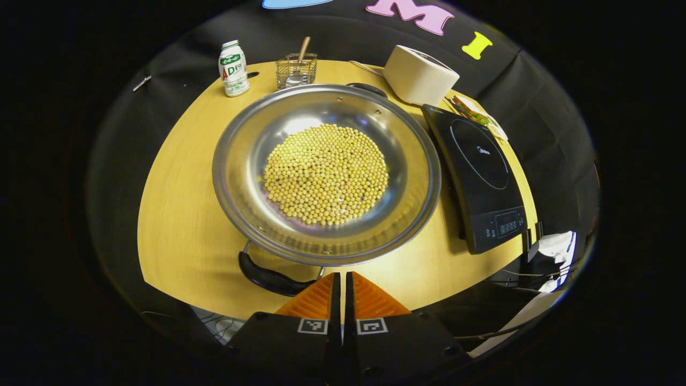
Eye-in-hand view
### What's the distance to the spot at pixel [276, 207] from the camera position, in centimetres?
21.4 cm

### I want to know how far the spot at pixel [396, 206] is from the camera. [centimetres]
23.1 cm

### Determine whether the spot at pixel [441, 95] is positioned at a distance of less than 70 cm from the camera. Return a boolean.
true

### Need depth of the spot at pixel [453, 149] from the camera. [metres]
0.265 m

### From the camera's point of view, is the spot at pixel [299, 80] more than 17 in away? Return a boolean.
false

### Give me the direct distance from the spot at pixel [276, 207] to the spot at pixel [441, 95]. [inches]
18.7 in

